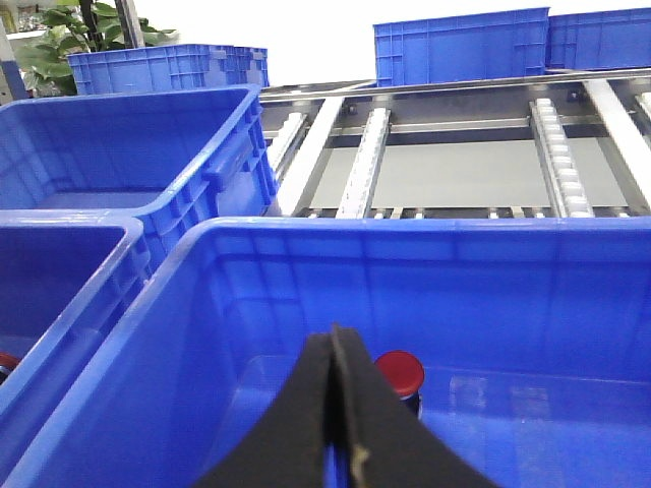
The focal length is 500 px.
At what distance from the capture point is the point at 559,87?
37.28 inches

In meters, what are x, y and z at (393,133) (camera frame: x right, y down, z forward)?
(0.147, -0.204, 1.037)

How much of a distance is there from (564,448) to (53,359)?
1.232 feet

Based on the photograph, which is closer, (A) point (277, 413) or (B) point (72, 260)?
(A) point (277, 413)

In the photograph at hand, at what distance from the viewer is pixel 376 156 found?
86.2cm

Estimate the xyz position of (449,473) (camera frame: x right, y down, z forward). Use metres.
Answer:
(0.016, 0.030, 0.063)

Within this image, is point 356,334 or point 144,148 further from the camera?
point 144,148

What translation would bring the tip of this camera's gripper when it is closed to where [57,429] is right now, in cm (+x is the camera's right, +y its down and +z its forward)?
(-14.6, 7.5, 15.7)

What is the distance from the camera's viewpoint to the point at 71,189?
0.87m

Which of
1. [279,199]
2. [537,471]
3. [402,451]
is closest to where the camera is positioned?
[402,451]

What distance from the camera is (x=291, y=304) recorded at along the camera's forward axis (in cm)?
45.0

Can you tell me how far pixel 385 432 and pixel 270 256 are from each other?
35.2 centimetres

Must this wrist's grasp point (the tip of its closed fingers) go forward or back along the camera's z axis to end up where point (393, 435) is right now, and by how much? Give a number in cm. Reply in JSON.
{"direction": "back", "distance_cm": 4.4}

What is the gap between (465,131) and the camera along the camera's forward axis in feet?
3.28

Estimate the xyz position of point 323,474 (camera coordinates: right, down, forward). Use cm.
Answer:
(0.0, 3.1, 6.5)

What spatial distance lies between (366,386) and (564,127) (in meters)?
0.96

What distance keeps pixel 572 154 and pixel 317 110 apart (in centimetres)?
49.6

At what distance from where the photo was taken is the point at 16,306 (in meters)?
0.55

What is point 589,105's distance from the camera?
903 millimetres

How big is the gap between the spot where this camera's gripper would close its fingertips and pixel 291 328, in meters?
0.36

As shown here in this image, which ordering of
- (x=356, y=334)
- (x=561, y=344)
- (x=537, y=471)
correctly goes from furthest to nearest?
(x=561, y=344) > (x=537, y=471) > (x=356, y=334)

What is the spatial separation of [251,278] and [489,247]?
20.1 centimetres

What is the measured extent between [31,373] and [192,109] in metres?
0.50

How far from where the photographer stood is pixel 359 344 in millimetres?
105

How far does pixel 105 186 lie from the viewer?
85.5cm

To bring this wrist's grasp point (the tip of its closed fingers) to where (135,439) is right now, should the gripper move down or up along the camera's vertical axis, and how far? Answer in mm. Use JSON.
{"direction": "down", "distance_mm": 102}
